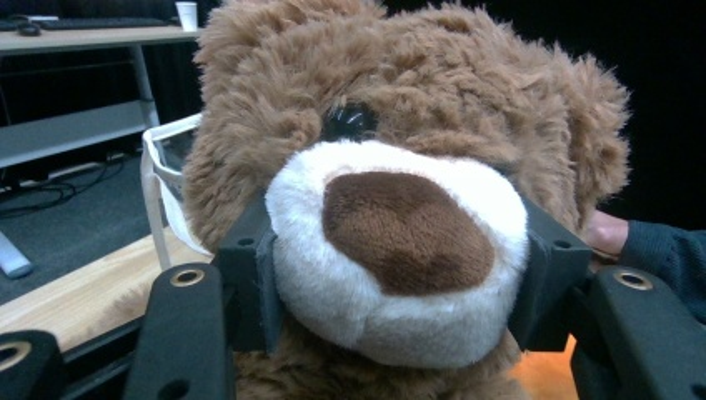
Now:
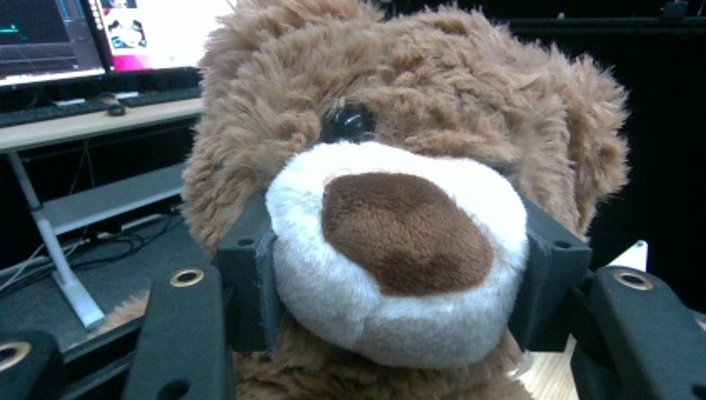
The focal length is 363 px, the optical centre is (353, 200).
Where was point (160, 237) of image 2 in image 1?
[95, 186]
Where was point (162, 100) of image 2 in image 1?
[87, 27]
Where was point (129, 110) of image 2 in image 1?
[45, 32]
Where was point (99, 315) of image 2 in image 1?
[23, 263]
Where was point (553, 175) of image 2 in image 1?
moved
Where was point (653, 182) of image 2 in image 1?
hidden
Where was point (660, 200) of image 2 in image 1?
hidden
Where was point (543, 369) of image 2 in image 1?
hidden
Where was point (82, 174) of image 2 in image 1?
out of view
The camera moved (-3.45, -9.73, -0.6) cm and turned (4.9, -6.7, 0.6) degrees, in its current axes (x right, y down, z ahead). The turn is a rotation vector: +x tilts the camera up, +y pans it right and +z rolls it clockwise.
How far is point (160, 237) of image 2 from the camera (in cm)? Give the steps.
Same point in image 1: (95, 186)
Lens distortion: small
Without the rotation = (95, 186) rotated by (-4.9, 6.7, -0.6) degrees = (154, 219)
Parallax in y = 219 - 237 = -18 px
Pixels from centre = 219 - 200 = 19 px
Depth = (focal length * move down - pixels from centre * move ahead) / parallax = (363 * (-9.73) - 19 * (-0.6)) / (-18) = (-3531.99 - (-11.4)) / (-18) = -3520.59 / (-18) = 195.6 cm
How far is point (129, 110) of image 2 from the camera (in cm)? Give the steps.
Same point in image 1: (45, 32)
Lens distortion: small
Without the rotation = (45, 32) rotated by (-4.9, 6.7, -0.6) degrees = (119, 83)
Parallax in y = 83 - 110 = -27 px
Pixels from centre = 83 - 200 = -117 px
Depth = (focal length * move down - pixels from centre * move ahead) / parallax = (363 * (-9.73) - (-117) * (-0.6)) / (-27) = (-3531.99 - 70.2) / (-27) = -3602.19 / (-27) = 133.4 cm
